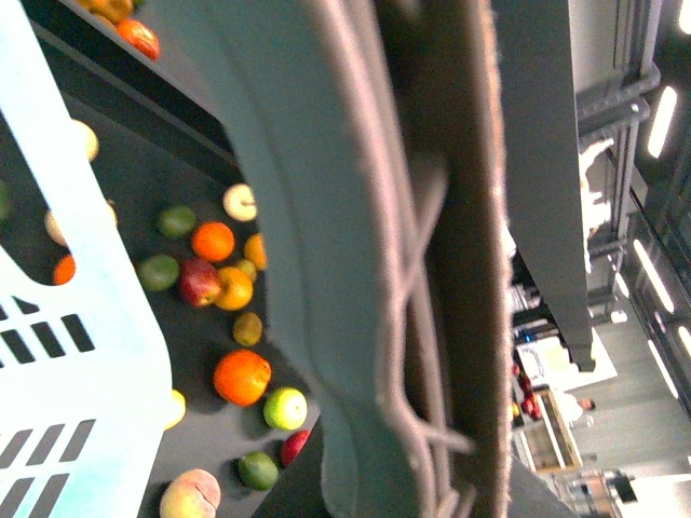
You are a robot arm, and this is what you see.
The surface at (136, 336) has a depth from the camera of 23 cm.
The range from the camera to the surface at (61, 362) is 24 cm.
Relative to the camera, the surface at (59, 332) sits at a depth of 22 cm.
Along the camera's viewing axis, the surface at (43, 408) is 23 cm out.
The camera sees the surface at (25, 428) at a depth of 23 cm.
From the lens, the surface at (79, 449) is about 22 cm away.
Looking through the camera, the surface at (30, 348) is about 24 cm away.
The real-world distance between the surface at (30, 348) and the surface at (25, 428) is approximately 4 cm.
